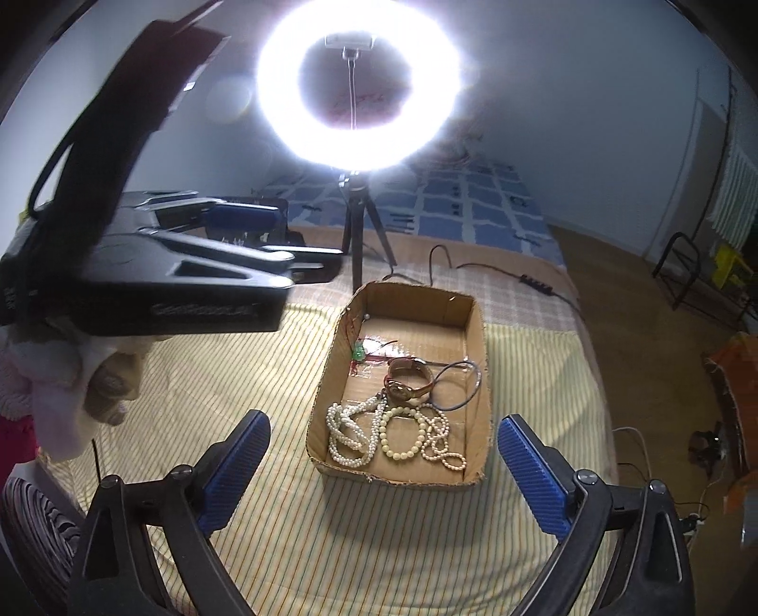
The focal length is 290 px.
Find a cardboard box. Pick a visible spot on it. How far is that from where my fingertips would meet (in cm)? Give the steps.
Where the fingertips would meet: pixel (383, 410), depth ≈ 12.9 cm
Cardboard box: pixel (435, 326), depth ≈ 43.5 cm
Ahead = object depth - fingertip depth = 43.5 - 12.9 = 30.6 cm
Right of the fingertips ≈ 8.1 cm
Down from the fingertips ≈ -4.2 cm
Distance = sqrt(ahead^2 + right^2 + down^2) = sqrt(30.6^2 + 8.1^2 + (-4.2)^2) = 31.9 cm
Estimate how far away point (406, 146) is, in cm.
34.9
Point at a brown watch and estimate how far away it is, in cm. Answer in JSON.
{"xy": [398, 390], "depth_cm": 34.2}
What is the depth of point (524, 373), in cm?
37.7
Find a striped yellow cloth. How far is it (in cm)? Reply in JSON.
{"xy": [309, 542], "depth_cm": 23.6}
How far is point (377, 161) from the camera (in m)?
0.376
